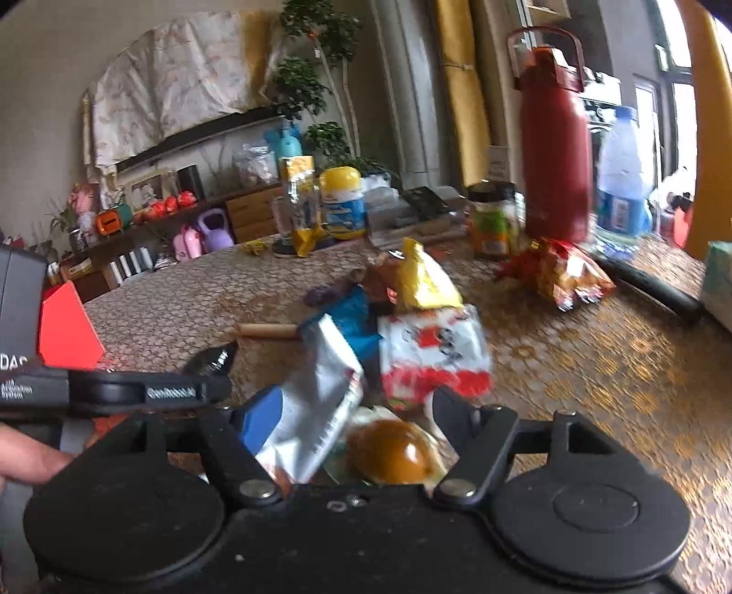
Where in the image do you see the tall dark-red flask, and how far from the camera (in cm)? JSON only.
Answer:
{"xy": [554, 137], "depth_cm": 32.8}

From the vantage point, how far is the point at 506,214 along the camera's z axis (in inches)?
13.77

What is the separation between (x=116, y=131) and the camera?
53.72 inches

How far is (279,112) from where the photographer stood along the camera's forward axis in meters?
1.44

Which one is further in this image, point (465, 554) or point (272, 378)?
point (272, 378)

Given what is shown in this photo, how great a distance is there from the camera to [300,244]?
49.8cm

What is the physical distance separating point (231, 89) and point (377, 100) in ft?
2.50

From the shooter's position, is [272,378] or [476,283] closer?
[272,378]

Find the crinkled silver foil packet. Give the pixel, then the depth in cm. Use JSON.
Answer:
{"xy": [320, 393], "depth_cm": 18.0}

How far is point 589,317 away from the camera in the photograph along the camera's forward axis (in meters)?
0.25

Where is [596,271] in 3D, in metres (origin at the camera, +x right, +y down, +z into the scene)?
(0.216, -0.036, 0.258)

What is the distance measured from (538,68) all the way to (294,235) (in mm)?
416

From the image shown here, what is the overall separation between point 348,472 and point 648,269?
397 millimetres

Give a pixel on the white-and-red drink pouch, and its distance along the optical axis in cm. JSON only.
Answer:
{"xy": [435, 352], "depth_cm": 21.3}

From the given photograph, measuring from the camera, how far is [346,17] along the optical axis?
1.17 metres

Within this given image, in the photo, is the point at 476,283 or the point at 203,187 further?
the point at 203,187

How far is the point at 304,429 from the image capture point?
167 mm

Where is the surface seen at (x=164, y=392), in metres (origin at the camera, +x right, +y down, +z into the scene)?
(-0.097, 0.041, 0.147)

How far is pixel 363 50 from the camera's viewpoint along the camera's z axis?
1366 millimetres

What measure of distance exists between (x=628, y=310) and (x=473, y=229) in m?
0.20
